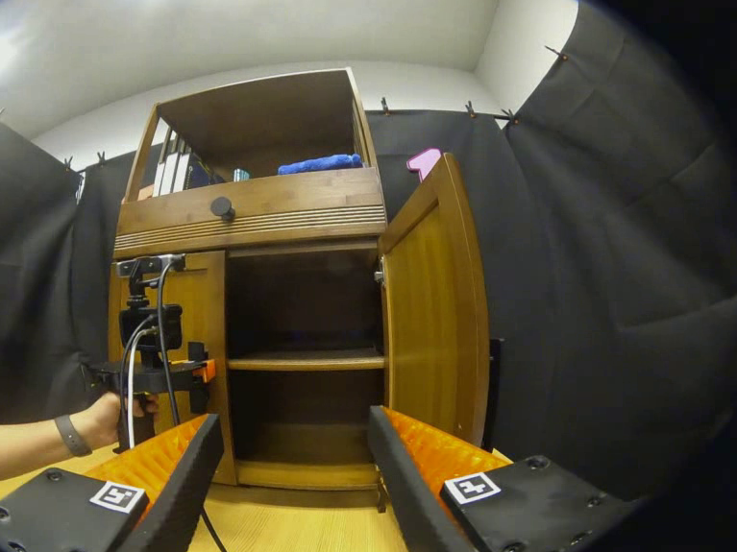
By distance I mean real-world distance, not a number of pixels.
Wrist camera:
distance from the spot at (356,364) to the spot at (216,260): 32.7 cm
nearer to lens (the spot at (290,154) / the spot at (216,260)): the spot at (216,260)
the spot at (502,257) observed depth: 103.1 cm
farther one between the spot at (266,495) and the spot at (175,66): the spot at (175,66)
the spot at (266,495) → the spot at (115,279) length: 63.8 cm
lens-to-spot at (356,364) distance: 50.5 cm
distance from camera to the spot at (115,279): 47.8 cm
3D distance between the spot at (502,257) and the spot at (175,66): 279.8 cm
